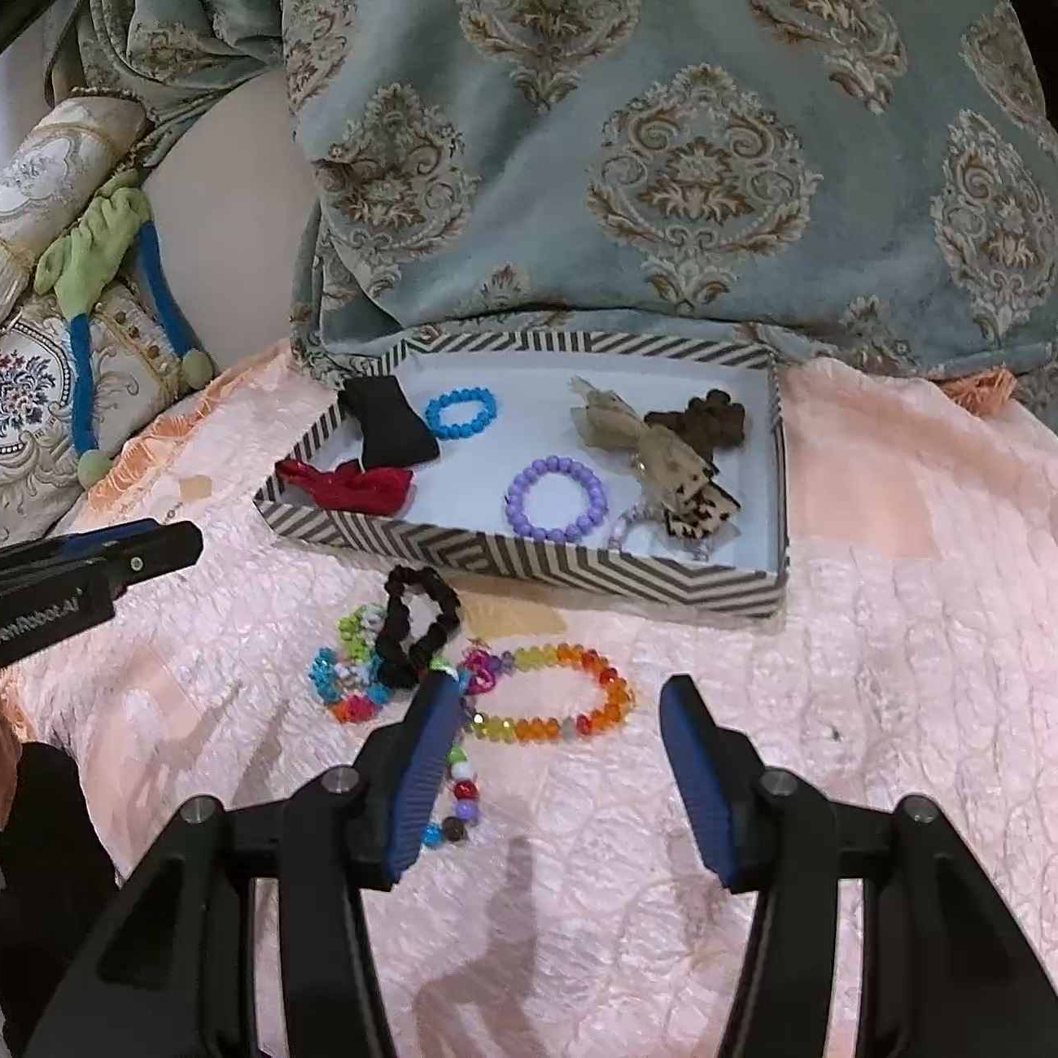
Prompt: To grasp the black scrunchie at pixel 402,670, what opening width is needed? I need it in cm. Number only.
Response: 3.5

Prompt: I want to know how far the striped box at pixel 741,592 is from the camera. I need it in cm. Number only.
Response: 21.6

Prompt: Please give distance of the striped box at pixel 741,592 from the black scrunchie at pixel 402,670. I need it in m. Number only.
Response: 0.160

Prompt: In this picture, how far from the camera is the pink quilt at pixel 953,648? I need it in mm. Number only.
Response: 187

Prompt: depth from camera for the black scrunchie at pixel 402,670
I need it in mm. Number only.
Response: 219

